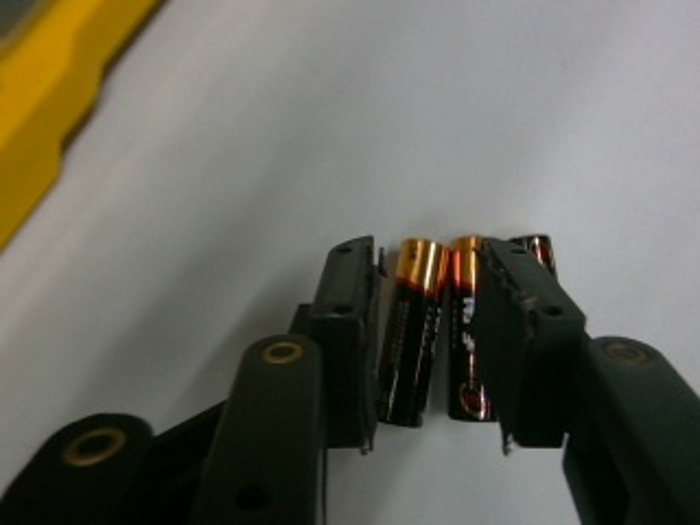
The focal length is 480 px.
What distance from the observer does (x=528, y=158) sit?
5.70 inches

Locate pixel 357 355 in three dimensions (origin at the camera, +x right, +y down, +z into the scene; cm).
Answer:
(0.1, 1.5, 7.8)

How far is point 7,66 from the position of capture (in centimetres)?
12.7

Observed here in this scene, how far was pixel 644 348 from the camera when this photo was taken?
70 mm

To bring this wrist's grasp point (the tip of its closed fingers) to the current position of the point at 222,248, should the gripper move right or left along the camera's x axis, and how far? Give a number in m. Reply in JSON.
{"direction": "left", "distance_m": 0.055}

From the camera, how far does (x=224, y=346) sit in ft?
0.450

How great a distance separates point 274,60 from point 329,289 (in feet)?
0.326

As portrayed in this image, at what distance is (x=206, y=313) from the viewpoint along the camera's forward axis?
13.9cm

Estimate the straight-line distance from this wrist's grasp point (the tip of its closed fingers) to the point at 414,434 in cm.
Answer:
4.4

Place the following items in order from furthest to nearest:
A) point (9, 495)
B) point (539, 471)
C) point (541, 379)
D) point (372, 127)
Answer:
point (372, 127) → point (539, 471) → point (541, 379) → point (9, 495)

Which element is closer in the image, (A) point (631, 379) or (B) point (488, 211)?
(A) point (631, 379)

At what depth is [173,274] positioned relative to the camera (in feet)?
0.465

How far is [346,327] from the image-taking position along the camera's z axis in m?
0.078

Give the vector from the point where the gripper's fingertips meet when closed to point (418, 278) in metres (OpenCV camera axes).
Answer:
(0.001, -0.003, 0.013)

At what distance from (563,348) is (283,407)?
1.72 inches

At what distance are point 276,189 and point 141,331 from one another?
56 millimetres

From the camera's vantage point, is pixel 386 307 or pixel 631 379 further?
pixel 386 307

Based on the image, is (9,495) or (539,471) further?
(539,471)

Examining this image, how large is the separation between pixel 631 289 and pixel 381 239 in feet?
0.250

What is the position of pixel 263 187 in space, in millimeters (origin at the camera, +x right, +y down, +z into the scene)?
(-26, -23, 146)

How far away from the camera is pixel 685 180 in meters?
0.142

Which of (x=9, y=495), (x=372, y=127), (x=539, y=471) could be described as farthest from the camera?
(x=372, y=127)

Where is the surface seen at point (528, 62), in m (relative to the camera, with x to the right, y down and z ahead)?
(0.058, -0.065, 0.151)

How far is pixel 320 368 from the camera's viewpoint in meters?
0.070

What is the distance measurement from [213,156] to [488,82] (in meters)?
0.090

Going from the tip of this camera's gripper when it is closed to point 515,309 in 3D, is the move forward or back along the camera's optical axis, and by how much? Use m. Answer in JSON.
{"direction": "back", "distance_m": 0.034}

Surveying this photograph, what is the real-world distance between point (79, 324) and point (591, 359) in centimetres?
13.3
